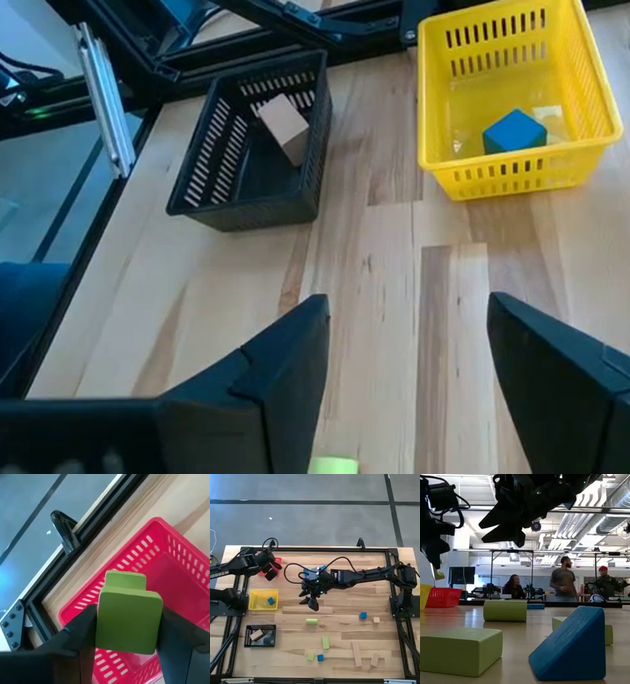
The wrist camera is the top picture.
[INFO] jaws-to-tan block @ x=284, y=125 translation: 8.7 cm left, 1.7 cm up, 27.6 cm forward
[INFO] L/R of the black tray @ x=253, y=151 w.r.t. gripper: Left
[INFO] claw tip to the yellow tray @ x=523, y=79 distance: 30.1 cm
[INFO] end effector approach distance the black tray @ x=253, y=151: 31.0 cm
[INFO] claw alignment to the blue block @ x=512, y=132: 8.2 cm right, 2.1 cm up
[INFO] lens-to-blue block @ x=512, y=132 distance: 28.4 cm
